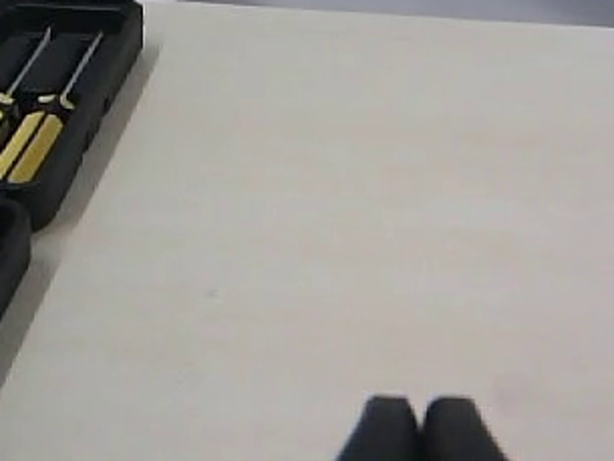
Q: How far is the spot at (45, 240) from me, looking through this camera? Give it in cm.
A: Its depth is about 45.7 cm.
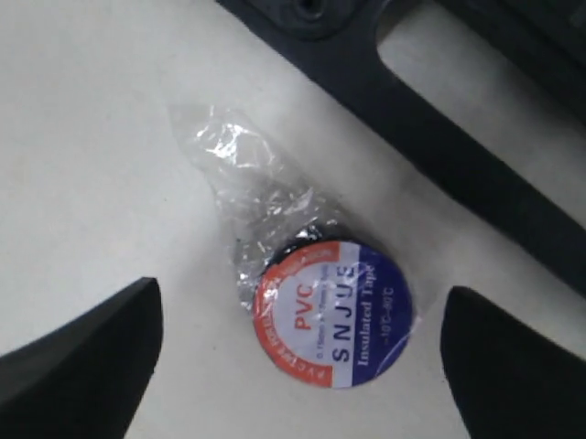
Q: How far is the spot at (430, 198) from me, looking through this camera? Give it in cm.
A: Its depth is about 13.7 cm.
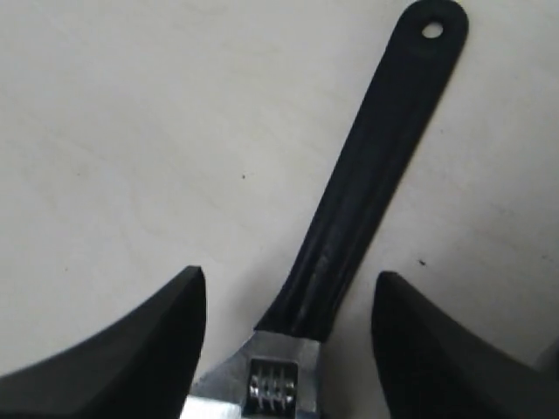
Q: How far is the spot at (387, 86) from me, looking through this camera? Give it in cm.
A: Its depth is about 13.9 cm.
